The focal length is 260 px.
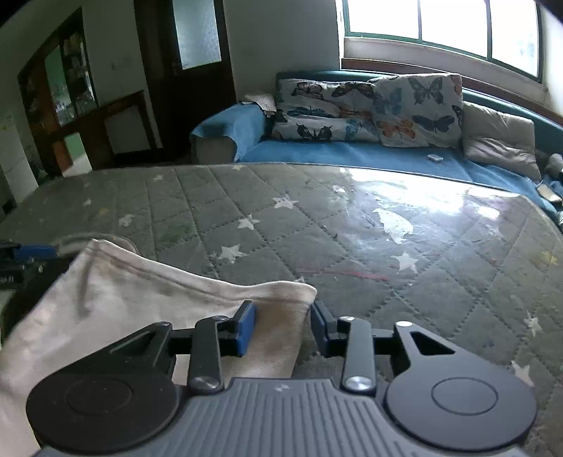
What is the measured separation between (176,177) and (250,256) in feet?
0.758

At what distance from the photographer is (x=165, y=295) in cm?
18.9

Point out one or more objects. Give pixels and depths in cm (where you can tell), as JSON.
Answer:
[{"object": "blue sofa", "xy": [352, 150], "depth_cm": 118.5}, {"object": "dark wooden door", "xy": [190, 70], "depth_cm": 185.8}, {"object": "plain beige cushion", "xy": [499, 144]}]

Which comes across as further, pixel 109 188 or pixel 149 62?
pixel 149 62

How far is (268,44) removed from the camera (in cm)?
140.1

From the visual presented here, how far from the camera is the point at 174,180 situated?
367mm

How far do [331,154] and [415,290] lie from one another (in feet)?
3.568

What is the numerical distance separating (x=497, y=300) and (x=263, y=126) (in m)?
1.436

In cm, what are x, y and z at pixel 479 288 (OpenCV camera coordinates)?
(16.3, 3.7, 16.9)

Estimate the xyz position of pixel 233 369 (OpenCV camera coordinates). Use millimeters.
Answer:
(-27, 70, 132)

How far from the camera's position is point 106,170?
18.72 inches

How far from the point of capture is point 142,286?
0.198m

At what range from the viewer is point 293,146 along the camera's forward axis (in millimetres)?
1266

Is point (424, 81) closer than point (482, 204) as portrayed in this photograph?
No

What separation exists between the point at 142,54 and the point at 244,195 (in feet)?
7.727

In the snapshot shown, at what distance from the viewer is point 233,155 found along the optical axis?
3.643 feet

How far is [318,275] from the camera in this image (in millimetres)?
203

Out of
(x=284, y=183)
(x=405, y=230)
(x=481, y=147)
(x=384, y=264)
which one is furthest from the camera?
(x=481, y=147)
